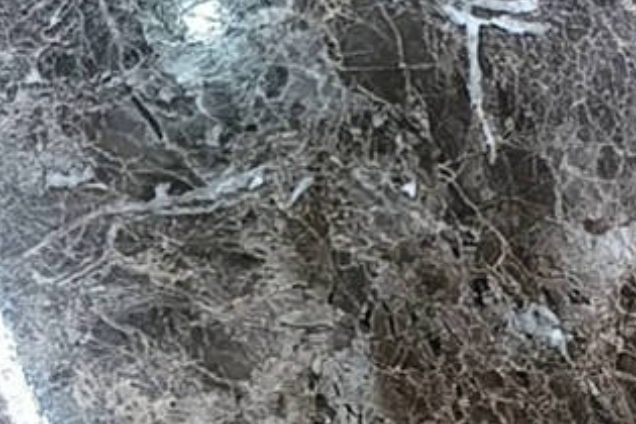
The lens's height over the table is 19 cm.
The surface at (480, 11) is 0 cm above the table.
